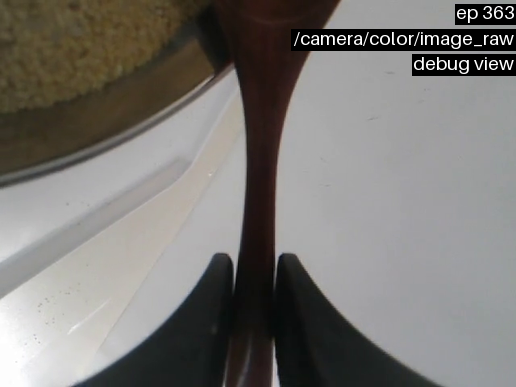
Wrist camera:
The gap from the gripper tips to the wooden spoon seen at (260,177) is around 34mm.
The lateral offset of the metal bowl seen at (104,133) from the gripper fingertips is 32mm to the left.
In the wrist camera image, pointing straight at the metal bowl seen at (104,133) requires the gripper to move up.
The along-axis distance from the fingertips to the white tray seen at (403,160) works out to 271mm.
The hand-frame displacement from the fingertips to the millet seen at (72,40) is 35mm to the left, 69mm up and 19mm back.
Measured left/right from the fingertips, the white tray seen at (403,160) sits 149mm to the right.
